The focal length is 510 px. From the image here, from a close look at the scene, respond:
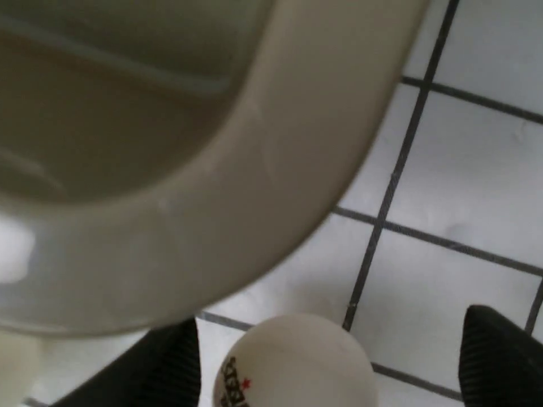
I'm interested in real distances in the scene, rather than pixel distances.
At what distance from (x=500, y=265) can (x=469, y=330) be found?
39 mm

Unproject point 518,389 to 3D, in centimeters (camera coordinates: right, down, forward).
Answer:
(4.2, 3.2, 8.5)

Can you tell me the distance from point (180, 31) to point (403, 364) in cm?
10.9

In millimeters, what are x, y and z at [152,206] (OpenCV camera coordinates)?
(-12, 0, 54)

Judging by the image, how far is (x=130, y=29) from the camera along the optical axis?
0.457 ft

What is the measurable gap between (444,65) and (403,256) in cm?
5.4

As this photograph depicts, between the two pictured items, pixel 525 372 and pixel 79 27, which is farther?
pixel 79 27

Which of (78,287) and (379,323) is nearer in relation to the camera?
(78,287)

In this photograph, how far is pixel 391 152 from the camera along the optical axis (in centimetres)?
14.0

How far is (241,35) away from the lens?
0.136 meters

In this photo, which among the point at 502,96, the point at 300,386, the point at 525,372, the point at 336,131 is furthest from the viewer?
the point at 502,96

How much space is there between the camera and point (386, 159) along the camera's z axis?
0.458 feet

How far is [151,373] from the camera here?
0.090 meters

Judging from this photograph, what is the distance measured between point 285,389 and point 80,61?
98mm

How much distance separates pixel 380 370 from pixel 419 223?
4.3 cm

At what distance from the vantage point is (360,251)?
0.142 meters

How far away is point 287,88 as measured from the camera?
51 millimetres

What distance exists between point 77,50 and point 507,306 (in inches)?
5.35

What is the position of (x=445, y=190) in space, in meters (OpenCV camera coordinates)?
(0.048, -0.004, 0.139)

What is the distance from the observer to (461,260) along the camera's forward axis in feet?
0.457

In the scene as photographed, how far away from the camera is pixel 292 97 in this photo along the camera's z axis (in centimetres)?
5.2

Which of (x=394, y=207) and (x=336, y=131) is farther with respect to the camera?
(x=394, y=207)

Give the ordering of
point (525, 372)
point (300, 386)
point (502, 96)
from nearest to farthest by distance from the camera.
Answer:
point (525, 372) → point (300, 386) → point (502, 96)
